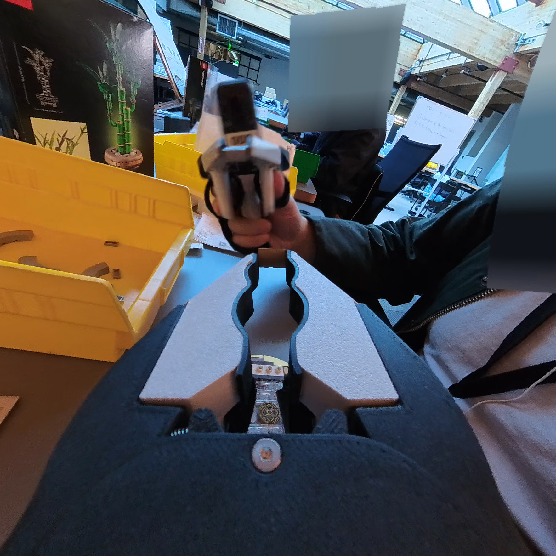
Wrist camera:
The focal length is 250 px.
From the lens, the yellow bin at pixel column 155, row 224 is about 0.345 metres away.
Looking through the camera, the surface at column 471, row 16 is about 4.471 metres away.
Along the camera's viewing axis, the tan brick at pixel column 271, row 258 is 0.142 metres out.
